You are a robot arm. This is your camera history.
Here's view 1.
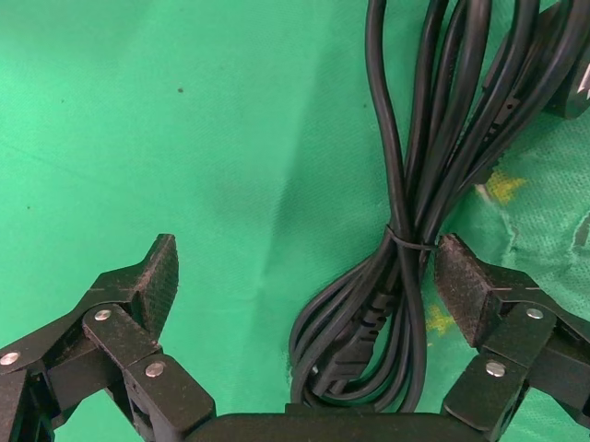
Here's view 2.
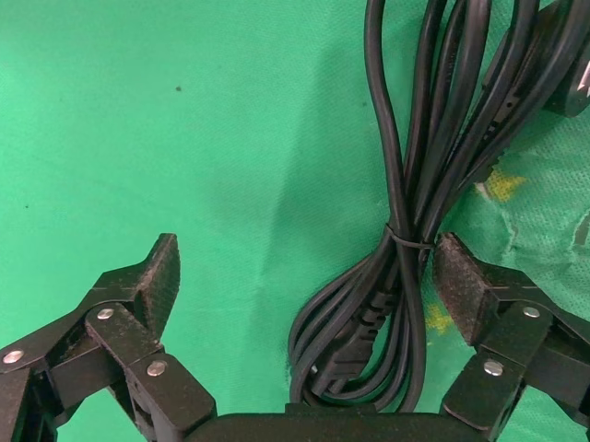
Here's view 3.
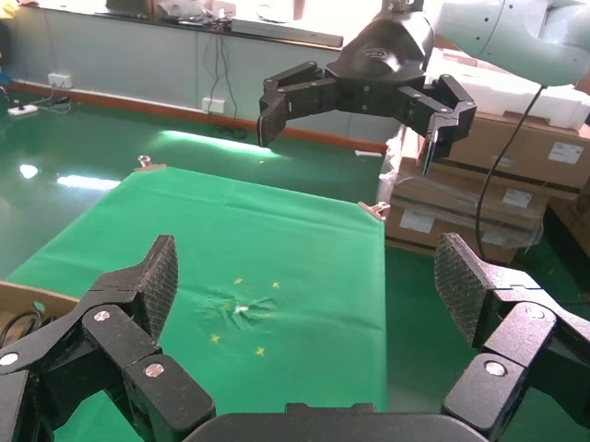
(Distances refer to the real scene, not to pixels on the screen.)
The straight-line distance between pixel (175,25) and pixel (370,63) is 2.94 m.
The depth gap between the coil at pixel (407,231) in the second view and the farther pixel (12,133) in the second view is 0.10 m.
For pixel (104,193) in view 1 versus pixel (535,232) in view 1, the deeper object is pixel (104,193) in view 1.
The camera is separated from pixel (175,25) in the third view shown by 2.84 m.
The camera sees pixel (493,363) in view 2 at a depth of 0.09 m.
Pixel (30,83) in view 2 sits 0.23 m from the camera.
